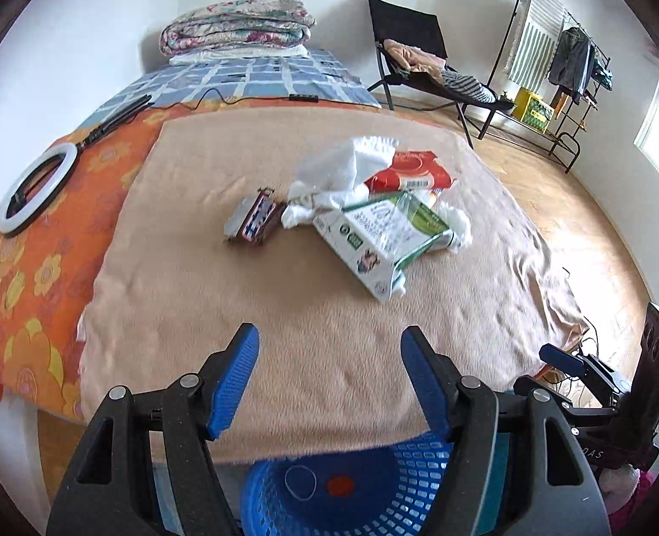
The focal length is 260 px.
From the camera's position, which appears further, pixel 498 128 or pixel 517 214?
pixel 498 128

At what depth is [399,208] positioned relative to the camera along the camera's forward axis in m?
0.256

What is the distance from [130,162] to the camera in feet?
1.038

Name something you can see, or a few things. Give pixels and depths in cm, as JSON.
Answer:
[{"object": "red packet", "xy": [408, 175], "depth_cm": 32.6}, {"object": "candy wrapper", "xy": [255, 218], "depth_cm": 25.4}, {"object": "tan blanket", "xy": [284, 312], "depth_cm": 21.8}, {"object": "green carton", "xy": [378, 239], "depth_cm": 21.7}]

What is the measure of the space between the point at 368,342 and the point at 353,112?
1.478 feet

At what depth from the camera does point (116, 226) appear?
234mm

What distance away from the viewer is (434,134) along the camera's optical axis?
500 millimetres

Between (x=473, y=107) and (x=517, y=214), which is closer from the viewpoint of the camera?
(x=517, y=214)

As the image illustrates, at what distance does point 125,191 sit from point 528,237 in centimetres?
65.2

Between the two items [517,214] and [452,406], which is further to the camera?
[517,214]

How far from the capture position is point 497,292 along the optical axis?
0.897 ft

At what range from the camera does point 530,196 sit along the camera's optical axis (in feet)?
3.735

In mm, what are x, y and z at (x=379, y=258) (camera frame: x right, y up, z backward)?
(40, 8, -208)

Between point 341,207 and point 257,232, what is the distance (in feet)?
0.277

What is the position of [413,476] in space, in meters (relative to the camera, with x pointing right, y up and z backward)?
(0.128, -0.317, -0.291)

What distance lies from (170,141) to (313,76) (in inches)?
24.29

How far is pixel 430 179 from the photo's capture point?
1.091 feet

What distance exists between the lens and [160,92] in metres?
0.561
